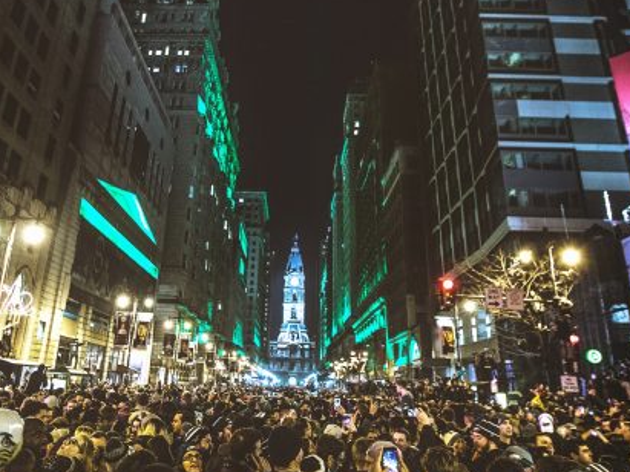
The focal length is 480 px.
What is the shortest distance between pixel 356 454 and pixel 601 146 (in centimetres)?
4920

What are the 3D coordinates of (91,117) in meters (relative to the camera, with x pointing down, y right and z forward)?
(-12.23, -23.07, 46.93)

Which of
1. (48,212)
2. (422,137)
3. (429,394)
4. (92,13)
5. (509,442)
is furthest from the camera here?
(422,137)

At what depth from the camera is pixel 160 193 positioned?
75.8 meters

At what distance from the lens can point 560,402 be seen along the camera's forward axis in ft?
77.3

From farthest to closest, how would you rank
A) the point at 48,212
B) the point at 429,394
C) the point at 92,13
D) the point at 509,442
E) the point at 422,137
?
1. the point at 422,137
2. the point at 92,13
3. the point at 48,212
4. the point at 429,394
5. the point at 509,442

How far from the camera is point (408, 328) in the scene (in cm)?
7421

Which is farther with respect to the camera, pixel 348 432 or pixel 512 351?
pixel 512 351

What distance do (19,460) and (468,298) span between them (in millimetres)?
38695

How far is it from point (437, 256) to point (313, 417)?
56360 mm

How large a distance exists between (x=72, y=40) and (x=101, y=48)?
3697 mm

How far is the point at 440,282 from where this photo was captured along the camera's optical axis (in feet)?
82.1

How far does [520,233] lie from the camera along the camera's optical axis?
43905 mm

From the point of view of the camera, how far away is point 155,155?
72.1 m

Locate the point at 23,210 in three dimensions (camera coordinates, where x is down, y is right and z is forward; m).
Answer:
(-2.09, -23.78, 37.18)

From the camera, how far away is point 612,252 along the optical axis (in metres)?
40.1

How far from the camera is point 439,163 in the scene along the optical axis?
226 ft

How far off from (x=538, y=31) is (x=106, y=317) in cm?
5792

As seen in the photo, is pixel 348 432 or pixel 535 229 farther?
pixel 535 229

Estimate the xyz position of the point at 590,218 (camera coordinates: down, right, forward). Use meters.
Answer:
(-1.69, 24.09, 44.26)

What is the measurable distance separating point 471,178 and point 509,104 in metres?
9.79

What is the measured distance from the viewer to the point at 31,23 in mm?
38381
